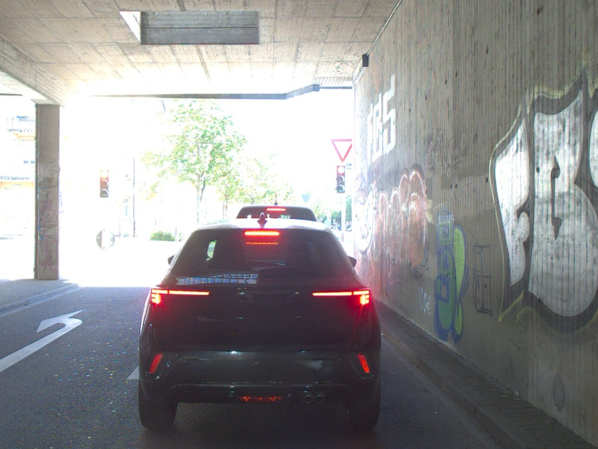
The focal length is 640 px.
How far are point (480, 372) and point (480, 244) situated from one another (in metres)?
1.25

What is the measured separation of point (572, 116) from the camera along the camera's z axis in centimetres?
472

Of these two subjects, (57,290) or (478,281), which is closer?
(478,281)

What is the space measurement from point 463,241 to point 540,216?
6.80 feet

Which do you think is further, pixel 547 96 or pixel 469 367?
pixel 469 367

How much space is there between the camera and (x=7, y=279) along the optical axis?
635 inches

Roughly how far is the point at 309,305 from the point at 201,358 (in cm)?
83

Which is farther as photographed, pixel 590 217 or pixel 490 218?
pixel 490 218

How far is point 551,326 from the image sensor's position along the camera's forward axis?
201 inches

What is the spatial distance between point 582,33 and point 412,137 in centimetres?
518

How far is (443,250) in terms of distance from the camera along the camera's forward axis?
8.03 m

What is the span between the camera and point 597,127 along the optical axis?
4347 mm

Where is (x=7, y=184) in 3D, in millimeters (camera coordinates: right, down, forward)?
(-21403, -2779, 46741)

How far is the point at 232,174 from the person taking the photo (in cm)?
6105

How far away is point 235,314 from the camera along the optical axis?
171 inches

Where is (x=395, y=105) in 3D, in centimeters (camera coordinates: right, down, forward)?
(165, -196, 1102)

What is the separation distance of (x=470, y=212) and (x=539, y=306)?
6.24ft

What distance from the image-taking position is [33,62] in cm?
1340

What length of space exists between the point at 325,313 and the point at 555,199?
2.04m

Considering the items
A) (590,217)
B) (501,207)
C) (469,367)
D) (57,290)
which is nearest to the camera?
(590,217)

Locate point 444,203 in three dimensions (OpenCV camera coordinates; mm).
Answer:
(1802, -247, 7929)

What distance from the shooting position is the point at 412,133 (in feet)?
31.9

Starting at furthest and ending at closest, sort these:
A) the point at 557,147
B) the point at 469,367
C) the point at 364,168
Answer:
1. the point at 364,168
2. the point at 469,367
3. the point at 557,147
